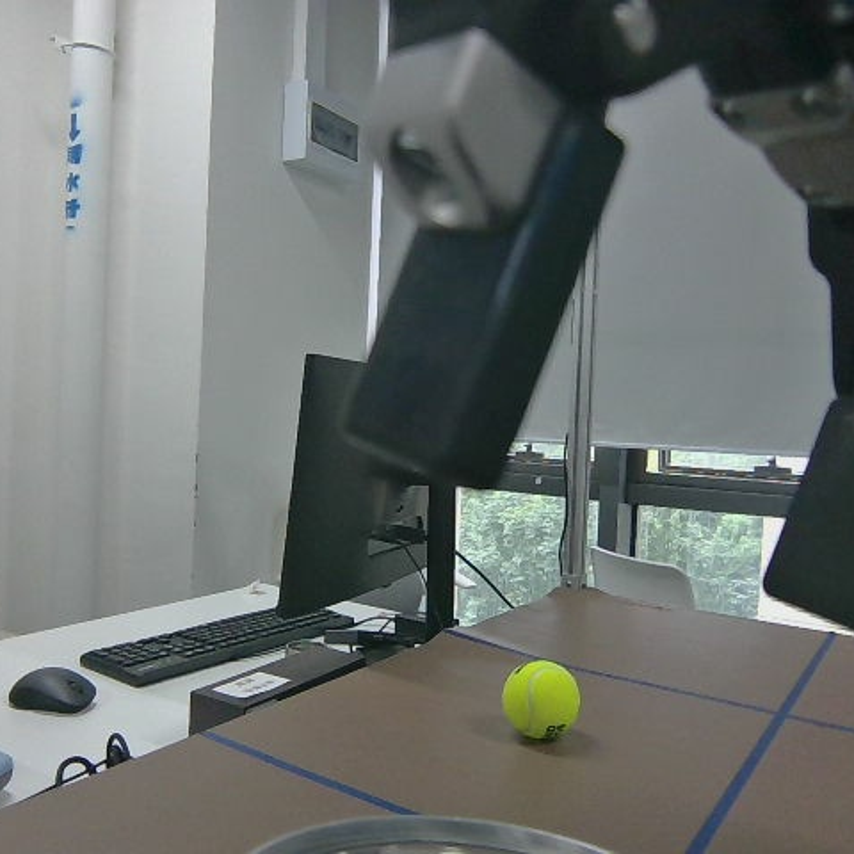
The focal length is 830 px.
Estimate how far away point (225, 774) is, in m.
0.634
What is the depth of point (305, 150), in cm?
246.0
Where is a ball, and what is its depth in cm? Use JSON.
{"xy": [539, 694], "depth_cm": 72.0}
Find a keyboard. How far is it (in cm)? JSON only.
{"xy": [139, 662], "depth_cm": 114.3}
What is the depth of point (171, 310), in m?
2.285
